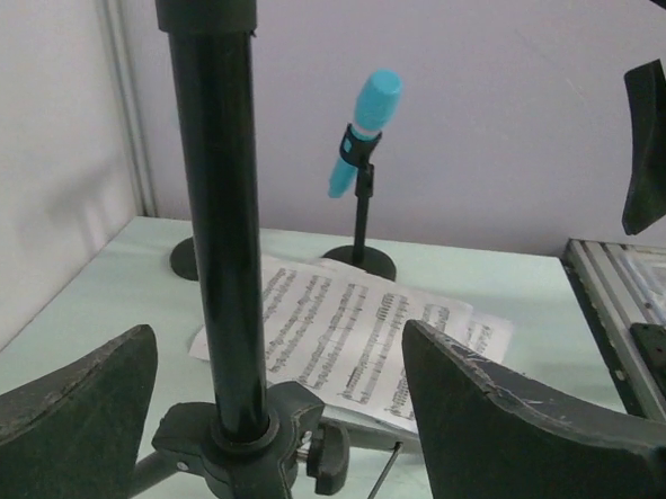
<question>So is the blue toy microphone near (379, 96) left of the fingers, or right of them?</question>
<answer>That's right.</answer>
<question>How far forward until the jaws are level with the blue toy microphone near (379, 96)?</question>
<answer>38.9 cm or so.</answer>
